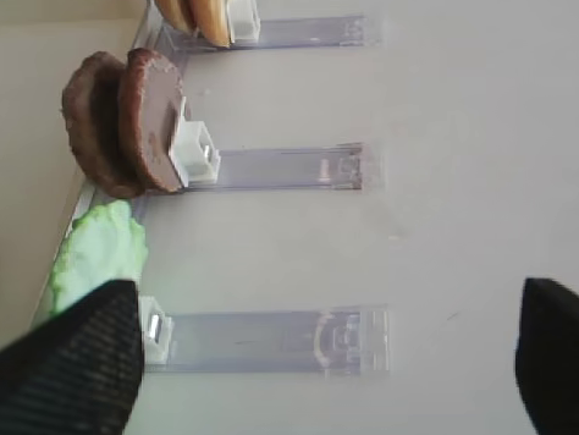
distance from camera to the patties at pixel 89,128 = 35.5 centimetres
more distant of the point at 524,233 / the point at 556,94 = the point at 556,94
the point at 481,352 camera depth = 32.4 centimetres
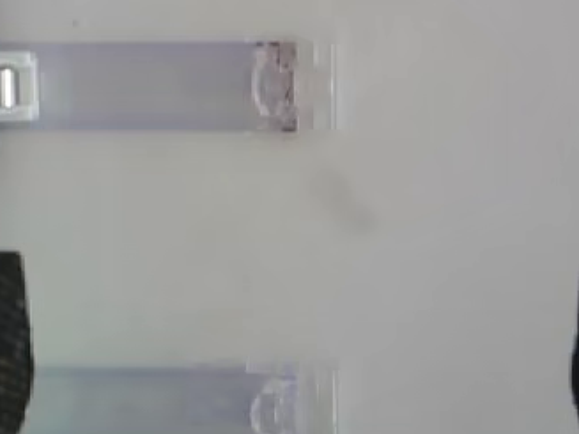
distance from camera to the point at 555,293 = 33.2 centimetres
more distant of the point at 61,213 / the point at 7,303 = the point at 61,213
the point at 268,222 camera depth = 33.8 centimetres
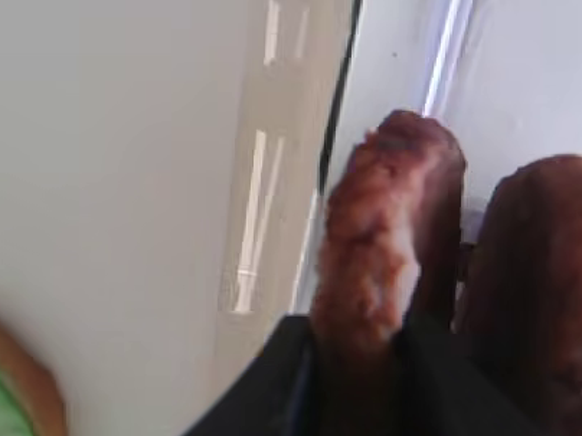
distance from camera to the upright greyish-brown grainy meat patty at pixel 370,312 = 10.7 centimetres
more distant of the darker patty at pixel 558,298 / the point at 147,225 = the point at 147,225
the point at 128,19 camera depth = 19.0 centimetres
